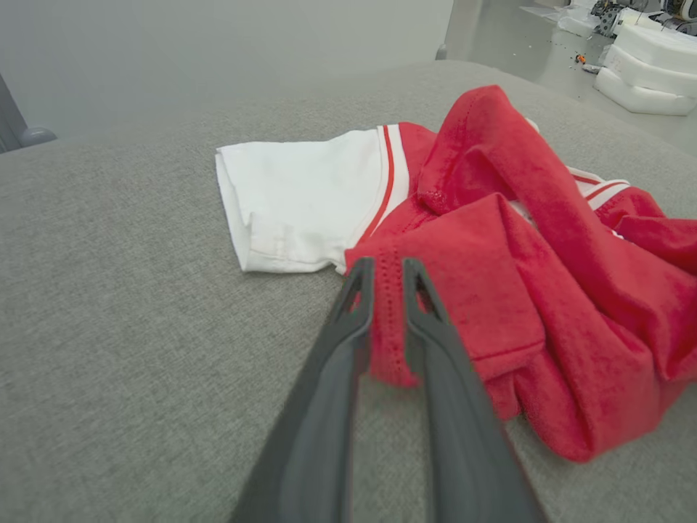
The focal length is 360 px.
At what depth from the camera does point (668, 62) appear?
133.0 centimetres

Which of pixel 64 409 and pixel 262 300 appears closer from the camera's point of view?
pixel 64 409

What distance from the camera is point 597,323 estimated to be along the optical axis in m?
0.120

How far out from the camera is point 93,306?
15.3 cm

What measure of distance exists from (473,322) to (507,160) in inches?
3.50

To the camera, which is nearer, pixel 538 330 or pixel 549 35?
pixel 538 330

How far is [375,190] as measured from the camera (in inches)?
8.48

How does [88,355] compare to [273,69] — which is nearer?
[88,355]

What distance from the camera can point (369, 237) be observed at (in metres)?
0.176

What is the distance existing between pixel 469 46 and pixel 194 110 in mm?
2180

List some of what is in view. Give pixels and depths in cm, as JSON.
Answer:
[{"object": "garment", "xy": [566, 290], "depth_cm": 12.7}]

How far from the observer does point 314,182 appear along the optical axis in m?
0.219

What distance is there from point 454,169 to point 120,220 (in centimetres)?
17.9

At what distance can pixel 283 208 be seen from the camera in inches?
7.68

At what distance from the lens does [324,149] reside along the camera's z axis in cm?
24.9

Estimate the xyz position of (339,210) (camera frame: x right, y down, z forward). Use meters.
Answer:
(-0.005, -0.029, 0.200)

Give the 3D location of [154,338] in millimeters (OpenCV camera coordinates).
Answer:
(-76, 30, 145)

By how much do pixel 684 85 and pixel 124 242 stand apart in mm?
2156
